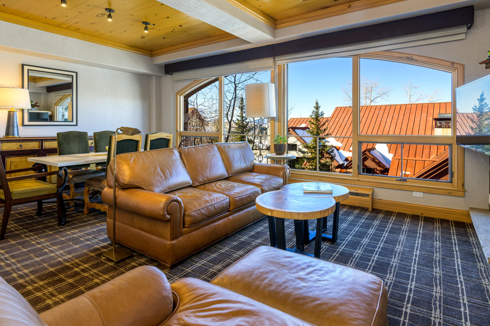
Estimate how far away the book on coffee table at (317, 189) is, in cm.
259.2
